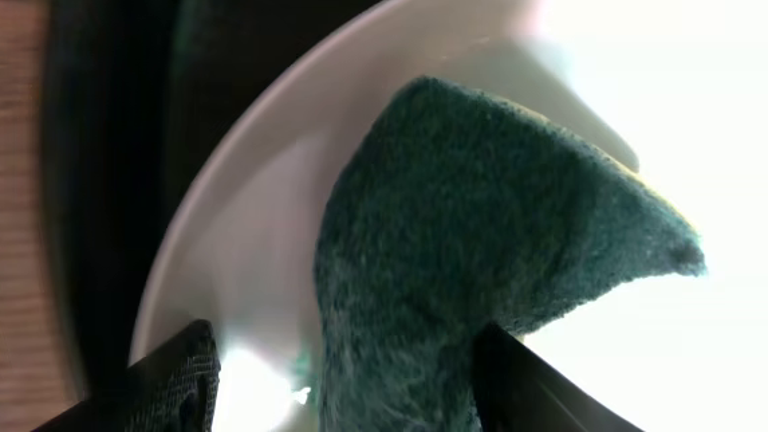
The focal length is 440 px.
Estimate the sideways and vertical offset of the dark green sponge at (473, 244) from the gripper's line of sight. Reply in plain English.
Just 1.1 inches right and 0.8 inches up.

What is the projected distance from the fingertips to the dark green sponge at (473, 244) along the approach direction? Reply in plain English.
Close to 0.3 inches.

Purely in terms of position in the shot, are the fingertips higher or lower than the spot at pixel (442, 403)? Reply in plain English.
The fingertips are higher in the shot.

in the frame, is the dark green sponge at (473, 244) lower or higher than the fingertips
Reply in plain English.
The dark green sponge at (473, 244) is higher in the frame.

